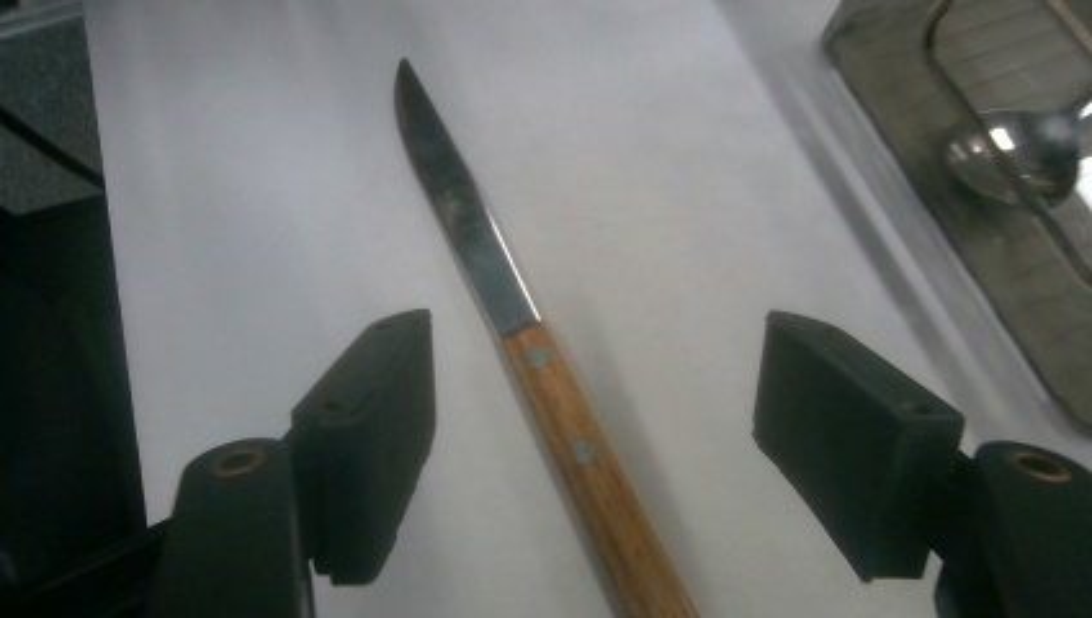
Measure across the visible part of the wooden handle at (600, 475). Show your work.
Real size ≈ 1.3 cm
Opposite edges: (572, 490), (618, 466)
Apparent size = √((618 - 572)² + (490 - 466)²) = 52 px
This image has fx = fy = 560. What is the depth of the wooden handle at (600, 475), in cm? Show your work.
Depth = focal length × real size / apparent size = 560 × 1.3 / 52 = 14.0 cm
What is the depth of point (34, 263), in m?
0.29
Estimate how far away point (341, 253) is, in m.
0.17
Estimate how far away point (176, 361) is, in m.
0.16
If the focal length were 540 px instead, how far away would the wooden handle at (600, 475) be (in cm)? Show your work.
Depth = focal length × real size / apparent size = 540 × 1.3 / 52 = 13.5 cm
